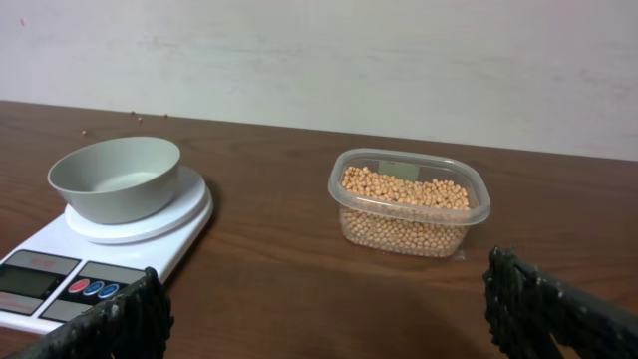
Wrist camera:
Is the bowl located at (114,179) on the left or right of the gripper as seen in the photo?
left
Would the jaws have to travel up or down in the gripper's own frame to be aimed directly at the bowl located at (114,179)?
down
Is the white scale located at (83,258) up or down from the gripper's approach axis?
down
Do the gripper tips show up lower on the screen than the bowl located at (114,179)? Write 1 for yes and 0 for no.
1
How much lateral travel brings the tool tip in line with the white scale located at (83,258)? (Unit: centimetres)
21.8 left
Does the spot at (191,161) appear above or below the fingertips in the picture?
above
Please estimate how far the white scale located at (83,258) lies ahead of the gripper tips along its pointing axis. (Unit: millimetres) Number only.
167
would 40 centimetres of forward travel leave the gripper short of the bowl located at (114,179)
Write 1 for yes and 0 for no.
0
